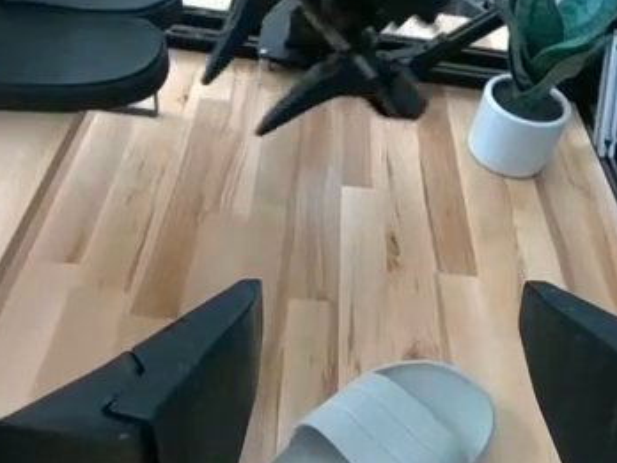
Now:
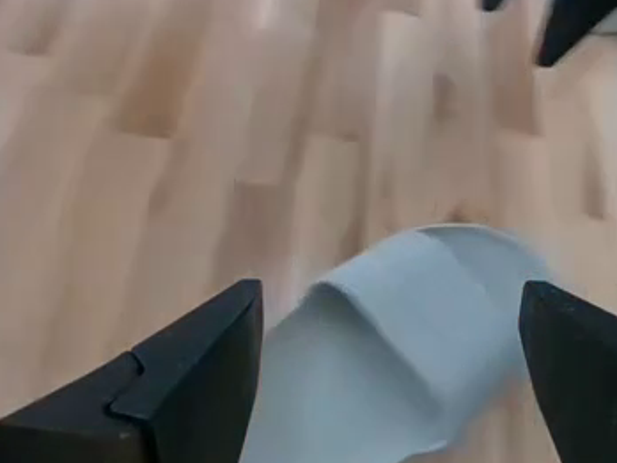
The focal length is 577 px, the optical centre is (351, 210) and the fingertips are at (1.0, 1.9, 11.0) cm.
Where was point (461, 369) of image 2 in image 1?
out of view
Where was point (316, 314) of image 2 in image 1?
[300, 452]
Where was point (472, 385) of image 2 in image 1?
out of view
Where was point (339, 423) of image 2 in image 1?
out of view
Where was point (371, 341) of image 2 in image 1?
out of view
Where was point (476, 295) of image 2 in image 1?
[423, 423]
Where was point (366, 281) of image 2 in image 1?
[336, 420]
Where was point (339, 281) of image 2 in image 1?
[315, 422]
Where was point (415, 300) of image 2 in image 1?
[375, 433]
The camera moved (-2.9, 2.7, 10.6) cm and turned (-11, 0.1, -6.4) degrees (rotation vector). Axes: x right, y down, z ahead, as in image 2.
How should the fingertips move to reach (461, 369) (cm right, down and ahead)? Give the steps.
In image 1: out of view, so can't triangulate
Depth: about 26.7 cm
Right of the camera = (x - centre x) * depth / focal length = (461 - 351) * 26.7 / 577 = 5.1 cm
Down from the camera = (y - centre y) * depth / focal length = (369 - 210) * 26.7 / 577 = 7.4 cm
Offset = (right, down, depth) - fingertips = (5.1, 7.4, 26.7) - (1.0, 1.9, 11.0) = (4.1, 5.5, 15.7) cm
Between the fingers? no
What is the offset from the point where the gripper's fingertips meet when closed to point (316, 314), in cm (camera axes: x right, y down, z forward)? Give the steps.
In image 1: (300, 452)
Lens distortion: small
Corrected for the turn = (300, 452) rotated by (11, -0.1, 6.4) degrees = (283, 324)
Parallax in x = 283 - 316 = -33 px
Pixels from centre = 283 - 351 = -68 px
Depth = (focal length * move right - pixels from centre * move ahead) / parallax = (577 * (-2.9) - (-68) * 10.6) / (-33) = (-1673.3 - (-720.8)) / (-33) = -952.5 / (-33) = 28.9 cm
Right of the camera = (x - centre x) * depth / focal length = (316 - 351) * 28.9 / 577 = -1.8 cm
Down from the camera = (y - centre y) * depth / focal length = (314 - 210) * 28.9 / 577 = 5.2 cm
Offset = (right, down, depth) - fingertips = (-1.8, 5.2, 28.9) - (1.0, 1.9, 11.0) = (-2.8, 3.3, 17.9) cm
Between the fingers? no
